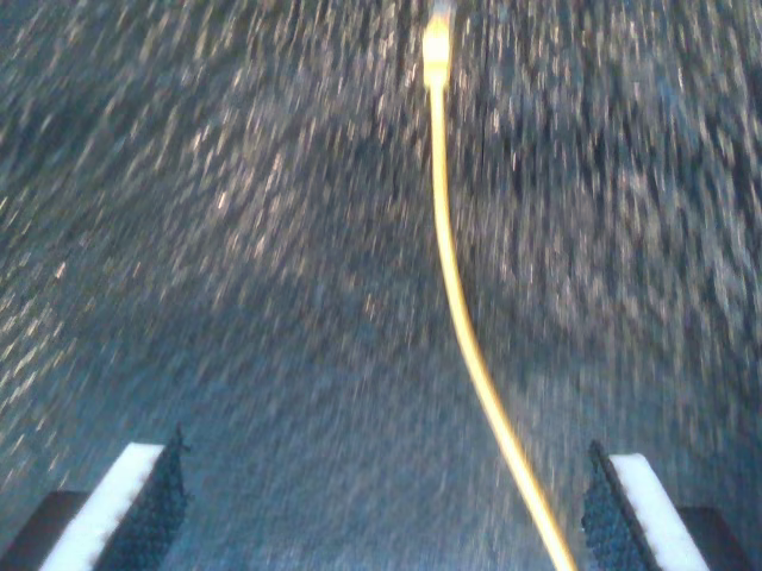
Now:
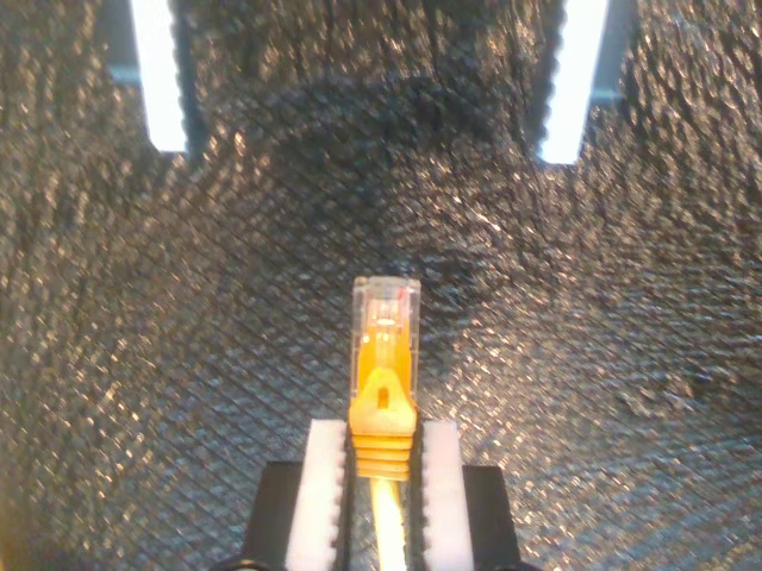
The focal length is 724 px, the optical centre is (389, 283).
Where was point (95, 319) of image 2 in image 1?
out of view
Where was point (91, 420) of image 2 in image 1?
out of view
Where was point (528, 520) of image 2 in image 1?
out of view
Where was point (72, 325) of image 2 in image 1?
out of view
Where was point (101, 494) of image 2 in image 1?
out of view
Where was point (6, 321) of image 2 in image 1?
out of view
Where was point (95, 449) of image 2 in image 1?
out of view
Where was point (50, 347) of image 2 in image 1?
out of view
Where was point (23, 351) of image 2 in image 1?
out of view
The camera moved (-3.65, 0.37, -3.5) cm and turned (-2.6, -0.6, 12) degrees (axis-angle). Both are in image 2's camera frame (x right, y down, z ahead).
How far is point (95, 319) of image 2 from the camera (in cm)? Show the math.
In image 1: out of view, so can't triangulate
Estimated depth ≈ 37.9 cm
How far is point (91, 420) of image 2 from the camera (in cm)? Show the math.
In image 1: out of view, so can't triangulate
Estimated depth ≈ 38.0 cm
